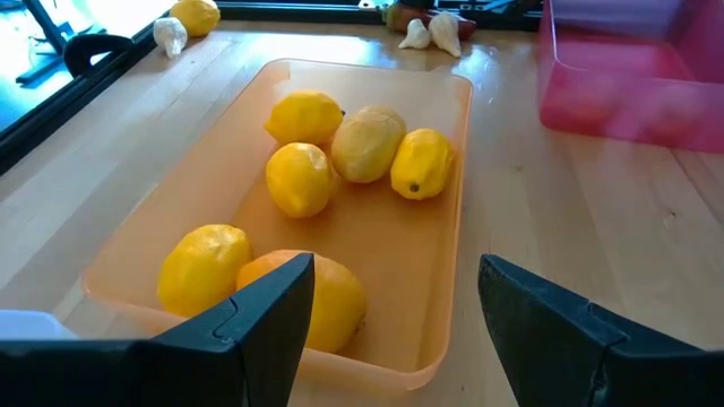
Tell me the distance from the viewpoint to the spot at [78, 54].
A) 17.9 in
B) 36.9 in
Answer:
A)
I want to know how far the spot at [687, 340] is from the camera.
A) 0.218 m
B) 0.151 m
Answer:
A)
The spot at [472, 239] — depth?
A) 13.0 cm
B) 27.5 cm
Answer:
B)
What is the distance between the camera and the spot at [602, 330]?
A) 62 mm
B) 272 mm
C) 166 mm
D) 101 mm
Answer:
A)
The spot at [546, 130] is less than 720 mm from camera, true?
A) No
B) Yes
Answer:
B)
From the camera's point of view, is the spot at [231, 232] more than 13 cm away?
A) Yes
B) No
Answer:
A)
